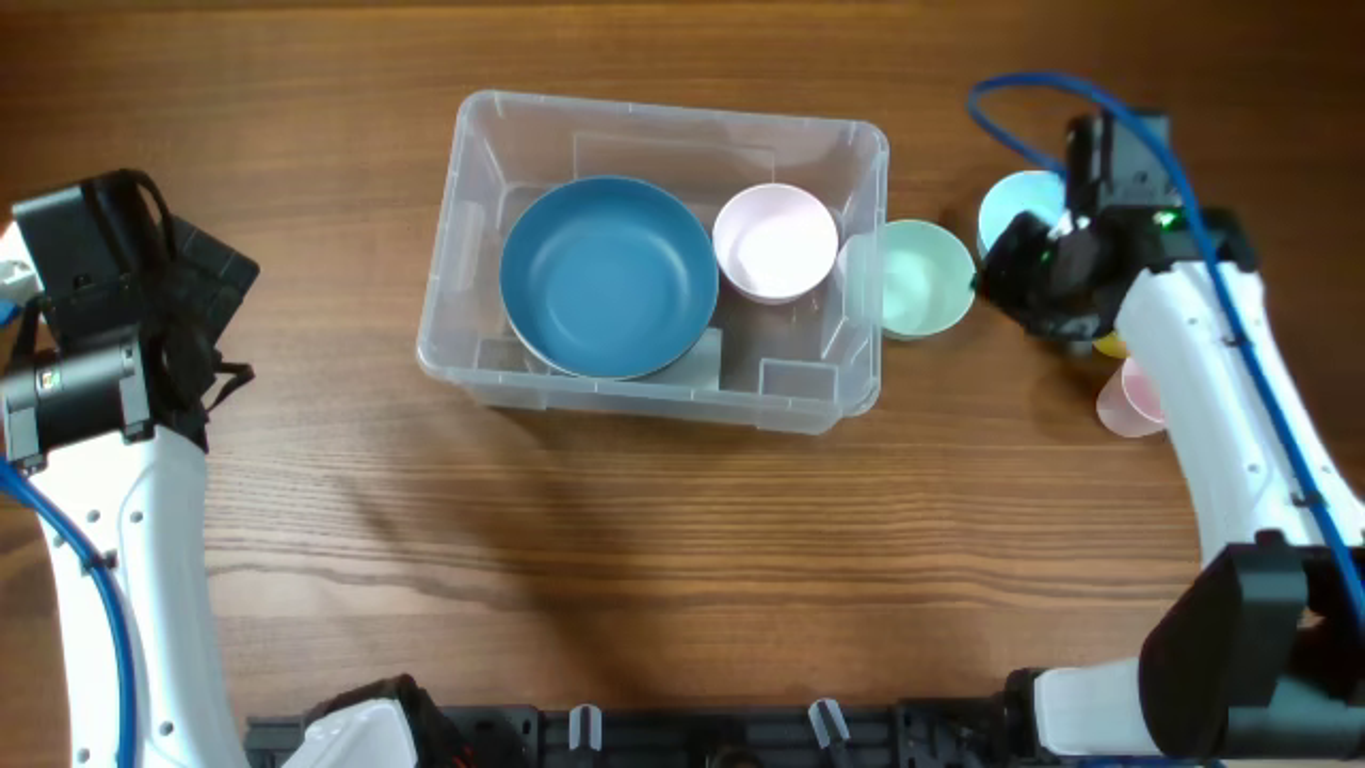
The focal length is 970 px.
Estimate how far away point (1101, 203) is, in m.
0.61
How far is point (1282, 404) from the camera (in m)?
0.47
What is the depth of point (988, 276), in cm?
73.2
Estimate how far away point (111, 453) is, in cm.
43.1
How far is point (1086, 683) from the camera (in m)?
0.61
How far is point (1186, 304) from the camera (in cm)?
51.7
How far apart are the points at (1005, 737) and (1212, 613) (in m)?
0.32
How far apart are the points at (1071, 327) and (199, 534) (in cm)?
60.1
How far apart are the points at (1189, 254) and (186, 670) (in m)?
0.54
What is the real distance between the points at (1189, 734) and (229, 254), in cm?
61.7
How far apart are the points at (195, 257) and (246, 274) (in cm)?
3.2
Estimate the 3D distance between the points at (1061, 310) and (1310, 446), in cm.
24.8
